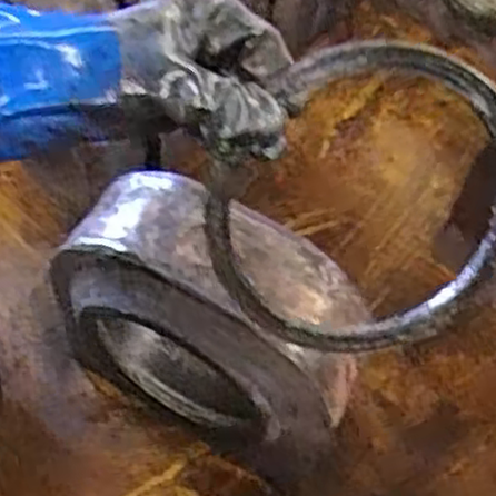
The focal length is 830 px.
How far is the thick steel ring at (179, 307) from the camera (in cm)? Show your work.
Endpoints: (58, 248), (349, 397)
Physical size ≈ 30.9 cm
Apparent size = √((349 − 58)² + (397 − 248)²) = 327 px
Distance = focal length × physical size ÷ apparent size = 830 × 30.9 ÷ 327 = 78.4 cm
